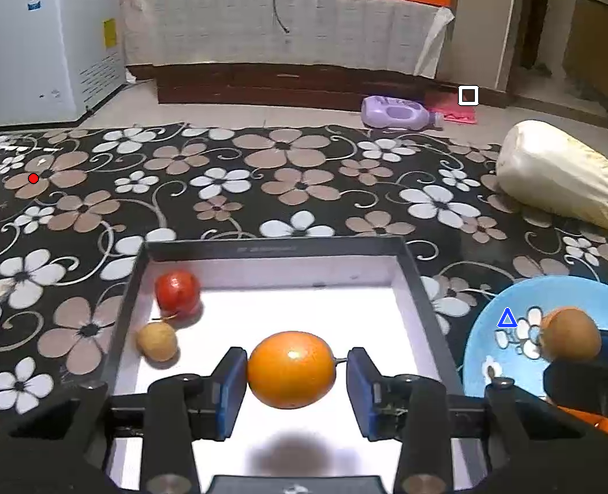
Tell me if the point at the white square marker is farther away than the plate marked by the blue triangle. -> Yes.
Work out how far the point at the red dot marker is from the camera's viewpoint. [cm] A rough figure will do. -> 41
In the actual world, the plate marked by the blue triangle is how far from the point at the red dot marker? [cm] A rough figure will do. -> 48
